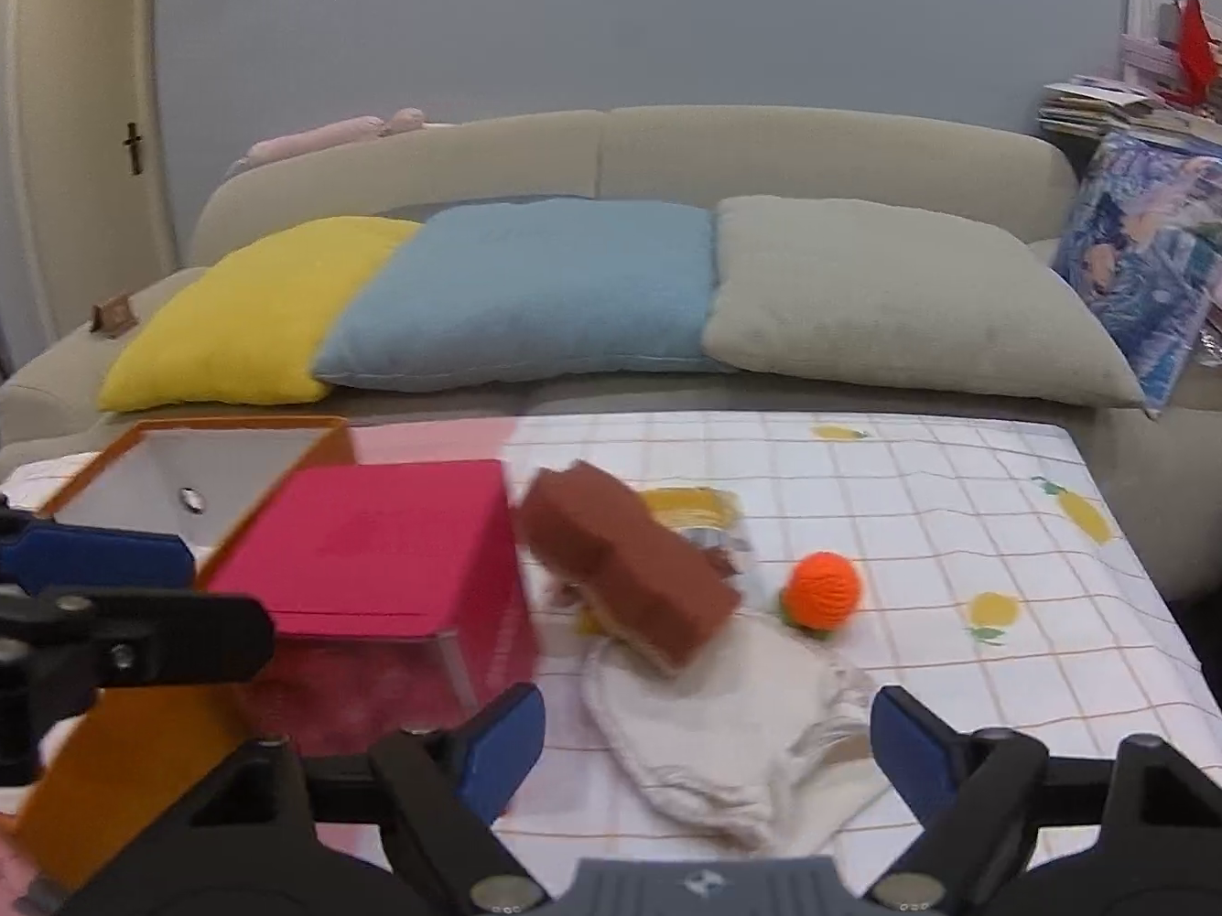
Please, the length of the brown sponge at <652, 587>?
11.4 centimetres.
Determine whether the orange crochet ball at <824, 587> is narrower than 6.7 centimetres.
Yes.
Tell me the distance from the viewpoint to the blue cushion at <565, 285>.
63.5 centimetres.
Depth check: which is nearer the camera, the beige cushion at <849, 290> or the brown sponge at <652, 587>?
The brown sponge.
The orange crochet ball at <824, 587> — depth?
36.3 centimetres.
